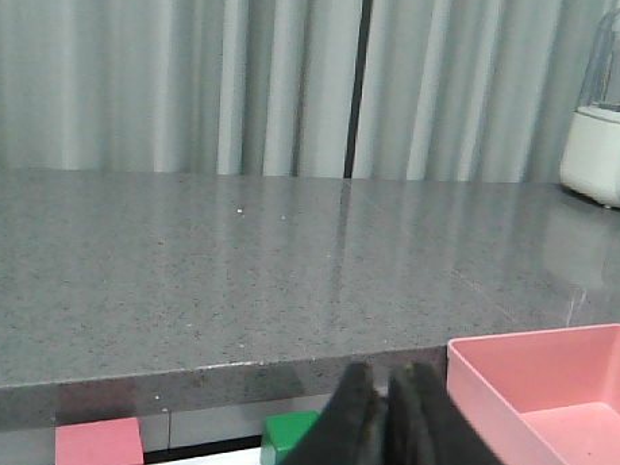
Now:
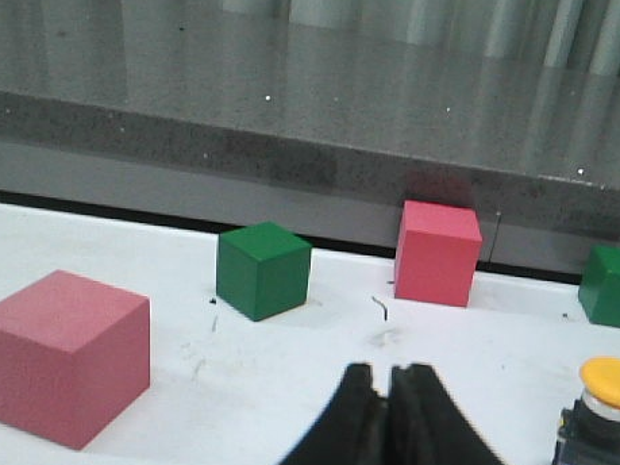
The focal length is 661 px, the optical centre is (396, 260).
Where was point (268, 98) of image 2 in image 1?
out of view
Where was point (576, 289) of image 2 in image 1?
[258, 455]
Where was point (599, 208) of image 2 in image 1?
[263, 380]
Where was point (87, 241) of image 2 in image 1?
out of view
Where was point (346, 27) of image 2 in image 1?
out of view
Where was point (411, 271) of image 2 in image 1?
out of view
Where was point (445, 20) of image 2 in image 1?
[106, 139]
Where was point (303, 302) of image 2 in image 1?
out of view
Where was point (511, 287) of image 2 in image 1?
out of view
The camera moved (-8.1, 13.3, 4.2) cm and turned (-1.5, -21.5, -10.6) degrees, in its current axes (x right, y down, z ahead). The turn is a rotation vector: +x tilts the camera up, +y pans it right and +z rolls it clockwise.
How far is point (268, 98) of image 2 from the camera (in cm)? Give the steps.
Same point in image 1: out of view, so can't triangulate
Estimated depth ~ 63.7 cm
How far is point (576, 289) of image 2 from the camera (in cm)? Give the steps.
Same point in image 1: (258, 455)
Lens distortion: small
With the camera's turn undone = (258, 455) rotated by (1.5, 21.5, 10.6) degrees = (476, 428)
Shift in y = 428 - 289 = 139 px
Pixels from centre = 428 - 260 = 168 px
Depth = (focal length * move down - pixels from centre * move ahead) / shift = (661 * 13.3 - 168 * 4.2) / 139 = (8791.3 - 705.6) / 139 = 8085.7 / 139 = 58.2 cm
